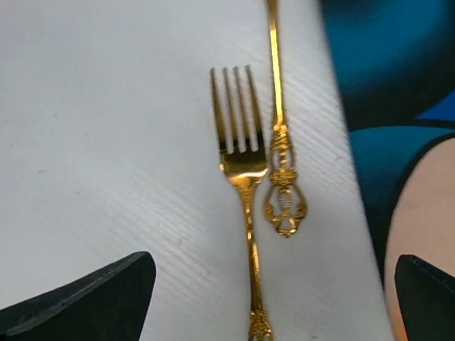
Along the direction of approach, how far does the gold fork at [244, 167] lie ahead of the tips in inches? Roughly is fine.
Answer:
3in.
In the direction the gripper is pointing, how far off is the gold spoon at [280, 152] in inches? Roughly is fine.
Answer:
4in.
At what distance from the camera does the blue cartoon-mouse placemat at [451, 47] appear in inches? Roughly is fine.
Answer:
9in.
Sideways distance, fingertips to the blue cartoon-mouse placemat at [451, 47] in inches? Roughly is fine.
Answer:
4in right.
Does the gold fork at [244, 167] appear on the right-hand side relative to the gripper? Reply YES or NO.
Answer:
NO.
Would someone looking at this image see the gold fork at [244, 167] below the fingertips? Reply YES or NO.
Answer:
NO.
